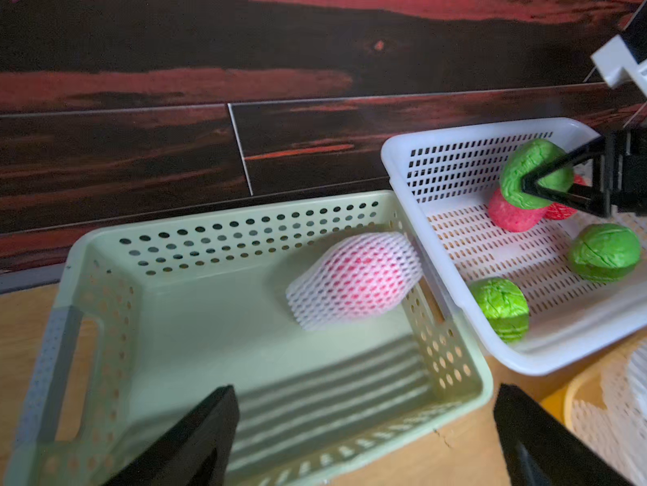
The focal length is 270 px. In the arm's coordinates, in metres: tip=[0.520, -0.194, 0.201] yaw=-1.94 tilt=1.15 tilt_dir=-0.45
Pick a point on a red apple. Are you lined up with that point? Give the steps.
Red apple: at (509, 215)
Spot straight below the gripper: (328, 446)
Offset right in the picture ≈ 0.229 m
Offset up in the picture ≈ 0.243 m
Picture right, in the arm's axes = (cos(yaw), sin(yaw)) = (cos(-1.94), sin(-1.94)) = (-0.361, -0.933)
Picture up, in the arm's axes = (-sin(yaw), cos(yaw)) = (0.933, -0.361)
Move = offset right * picture right + offset up * picture up = 0.229 * (-0.361, -0.933) + 0.243 * (0.933, -0.361) = (0.144, -0.301) m
New position = tip + move = (0.520, -0.194) + (0.144, -0.301) = (0.664, -0.495) m
Distance to move = sqrt(0.144^2 + (-0.301)^2) = 0.334 m
Lined up (within 0.02 m)? 0.334 >= 0.02, so no
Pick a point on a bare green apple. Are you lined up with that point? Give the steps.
Bare green apple: at (526, 161)
Spot straight below the gripper: (328, 446)
Offset right in the picture ≈ 0.202 m
Offset up in the picture ≈ 0.245 m
Picture right, in the arm's axes = (cos(yaw), sin(yaw)) = (cos(-1.94), sin(-1.94)) = (-0.361, -0.933)
Picture up, in the arm's axes = (-sin(yaw), cos(yaw)) = (0.933, -0.361)
Move = offset right * picture right + offset up * picture up = 0.202 * (-0.361, -0.933) + 0.245 * (0.933, -0.361) = (0.156, -0.277) m
New position = tip + move = (0.520, -0.194) + (0.156, -0.277) = (0.676, -0.471) m
Distance to move = sqrt(0.156^2 + (-0.277)^2) = 0.318 m
Lined up (within 0.02 m)? 0.318 >= 0.02, so no
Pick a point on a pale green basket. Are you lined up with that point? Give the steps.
Pale green basket: at (215, 216)
Spot straight below the gripper: (328, 446)
Offset right in the picture ≈ -0.119 m
Offset up in the picture ≈ 0.155 m
Picture right, in the arm's axes = (cos(yaw), sin(yaw)) = (cos(-1.94), sin(-1.94)) = (-0.361, -0.933)
Picture up, in the arm's axes = (-sin(yaw), cos(yaw)) = (0.933, -0.361)
Move = offset right * picture right + offset up * picture up = -0.119 * (-0.361, -0.933) + 0.155 * (0.933, -0.361) = (0.188, 0.055) m
New position = tip + move = (0.520, -0.194) + (0.188, 0.055) = (0.708, -0.139) m
Distance to move = sqrt(0.188^2 + 0.055^2) = 0.196 m
Lined up (within 0.02 m)? 0.196 >= 0.02, so no
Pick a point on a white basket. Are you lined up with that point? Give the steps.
White basket: at (552, 361)
Spot straight below the gripper: (328, 446)
Offset right in the picture ≈ 0.155 m
Offset up in the picture ≈ 0.042 m
Picture right, in the arm's axes = (cos(yaw), sin(yaw)) = (cos(-1.94), sin(-1.94)) = (-0.361, -0.933)
Picture up, in the arm's axes = (-sin(yaw), cos(yaw)) = (0.933, -0.361)
Move = offset right * picture right + offset up * picture up = 0.155 * (-0.361, -0.933) + 0.042 * (0.933, -0.361) = (-0.017, -0.160) m
New position = tip + move = (0.520, -0.194) + (-0.017, -0.160) = (0.503, -0.354) m
Distance to move = sqrt((-0.017)^2 + (-0.160)^2) = 0.161 m
Lined up (within 0.02 m)? 0.161 >= 0.02, so no
